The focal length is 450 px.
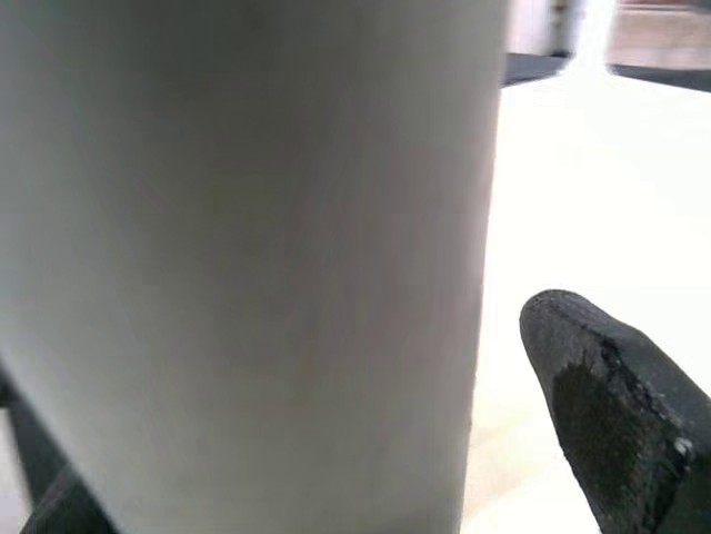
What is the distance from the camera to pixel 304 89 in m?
0.035

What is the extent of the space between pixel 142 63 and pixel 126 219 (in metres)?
0.012

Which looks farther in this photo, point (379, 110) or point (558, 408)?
point (558, 408)

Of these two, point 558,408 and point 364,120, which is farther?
point 558,408

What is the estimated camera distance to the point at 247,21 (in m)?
0.032

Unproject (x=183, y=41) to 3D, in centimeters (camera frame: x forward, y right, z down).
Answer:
(3.1, -1.2, -1.5)

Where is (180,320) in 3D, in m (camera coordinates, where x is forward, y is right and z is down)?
(0.042, -0.017, 0.006)

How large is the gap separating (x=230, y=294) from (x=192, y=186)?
0.49 inches

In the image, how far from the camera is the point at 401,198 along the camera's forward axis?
0.130 ft

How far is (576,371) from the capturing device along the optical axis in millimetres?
75

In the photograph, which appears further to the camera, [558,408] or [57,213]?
[558,408]

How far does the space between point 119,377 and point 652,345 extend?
0.233 feet

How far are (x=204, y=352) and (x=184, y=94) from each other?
0.084ft

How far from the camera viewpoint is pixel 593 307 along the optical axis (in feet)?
0.268

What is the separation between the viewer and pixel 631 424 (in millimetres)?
61

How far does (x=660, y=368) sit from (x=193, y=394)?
62 mm

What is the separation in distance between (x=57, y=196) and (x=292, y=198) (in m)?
0.018

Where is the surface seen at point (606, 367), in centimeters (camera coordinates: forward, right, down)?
(6.6, 3.7, 1.6)

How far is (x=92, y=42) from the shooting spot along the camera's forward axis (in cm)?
3.0

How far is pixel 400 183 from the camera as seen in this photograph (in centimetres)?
3.9

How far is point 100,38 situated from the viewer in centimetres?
3.0
